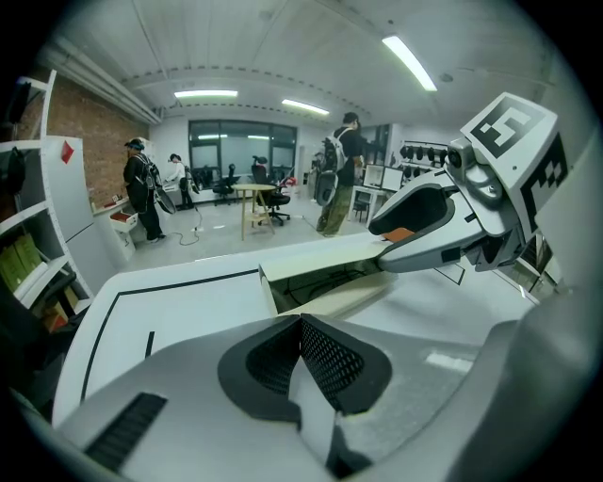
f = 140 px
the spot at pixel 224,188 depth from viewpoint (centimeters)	359
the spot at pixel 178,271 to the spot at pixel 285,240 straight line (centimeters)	187
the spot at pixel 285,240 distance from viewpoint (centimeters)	203
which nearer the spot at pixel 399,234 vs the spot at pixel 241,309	spot at pixel 241,309
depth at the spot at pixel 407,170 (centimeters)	241
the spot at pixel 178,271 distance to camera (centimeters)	16
